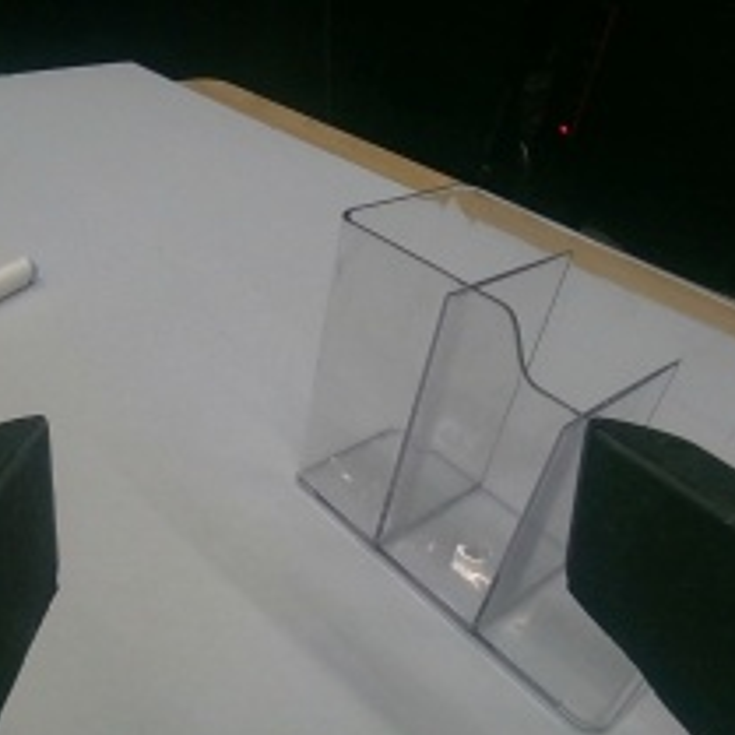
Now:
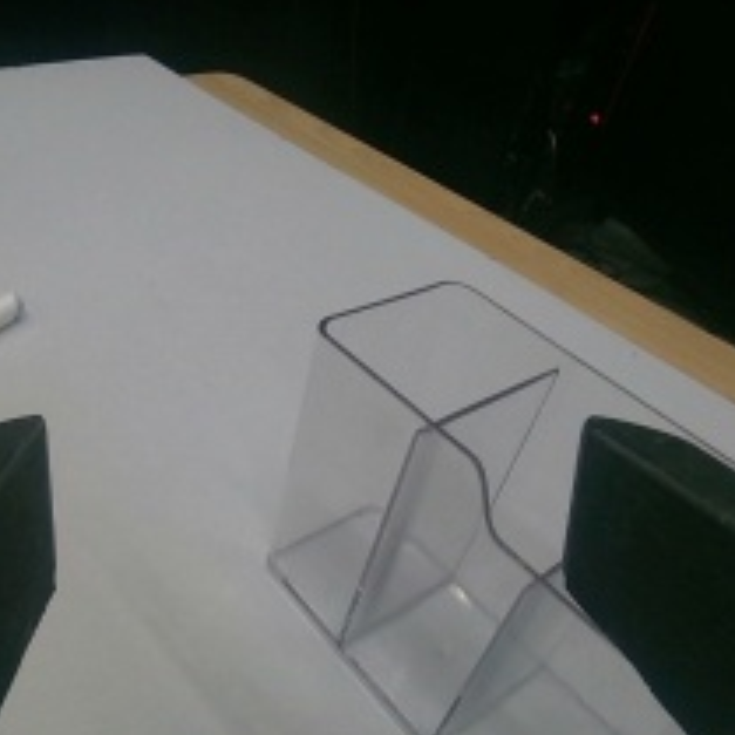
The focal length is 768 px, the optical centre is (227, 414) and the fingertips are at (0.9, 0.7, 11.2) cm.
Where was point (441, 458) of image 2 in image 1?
[473, 317]
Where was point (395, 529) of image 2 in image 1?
[430, 399]
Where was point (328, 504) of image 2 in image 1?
[352, 427]
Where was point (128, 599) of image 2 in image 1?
[164, 515]
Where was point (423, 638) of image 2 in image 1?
[457, 534]
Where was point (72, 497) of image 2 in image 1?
[100, 430]
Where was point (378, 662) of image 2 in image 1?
[414, 558]
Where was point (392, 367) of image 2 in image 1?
[420, 244]
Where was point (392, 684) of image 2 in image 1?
[430, 576]
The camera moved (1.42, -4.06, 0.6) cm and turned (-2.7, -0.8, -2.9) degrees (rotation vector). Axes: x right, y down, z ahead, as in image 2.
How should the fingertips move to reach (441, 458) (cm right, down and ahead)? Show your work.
Same point in image 1: (473, 317)
Lens distortion: small
With the camera's turn undone = (473, 317) rotated by (2.7, 0.8, 2.9) degrees = (492, 292)
Shift in y = 292 − 458 = -166 px
Pixels from centre = 292 − 414 = -122 px
Depth = (focal length × move down − pixels from centre × move ahead) / shift = (768 × (-4.06) − (-122) × 0.6) / (-166) = (-3118.08 − (-73.2)) / (-166) = -3044.88 / (-166) = 18.3 cm
Right of the camera = (x − centre x) × depth / focal length = (441 − 227) × 18.3 / 768 = 5.1 cm
Down from the camera = (y − centre y) × depth / focal length = (458 − 414) × 18.3 / 768 = 1.0 cm
Offset = (right, down, depth) − fingertips = (5.1, 1.0, 18.3) − (0.9, 0.7, 11.2) = (4.2, 0.3, 7.1) cm
Would the fingertips close on that exact spot? no
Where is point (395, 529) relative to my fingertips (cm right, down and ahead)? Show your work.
Same point in image 1: (430, 399)
Lens distortion: small
With the camera's turn undone = (430, 399) rotated by (2.7, 0.8, 2.9) degrees = (443, 373)
Shift in y = 373 − 529 = -156 px
Pixels from centre = 373 − 414 = -41 px
Depth = (focal length × move down − pixels from centre × move ahead) / shift = (768 × (-4.06) − (-41) × 0.6) / (-156) = (-3118.08 − (-24.6)) / (-156) = -3093.48 / (-156) = 19.8 cm
Right of the camera = (x − centre x) × depth / focal length = (395 − 227) × 19.8 / 768 = 4.3 cm
Down from the camera = (y − centre y) × depth / focal length = (529 − 414) × 19.8 / 768 = 3.0 cm
Offset = (right, down, depth) − fingertips = (4.3, 3.0, 19.8) − (0.9, 0.7, 11.2) = (3.4, 2.3, 8.6) cm
Would the fingertips close on that exact spot? no
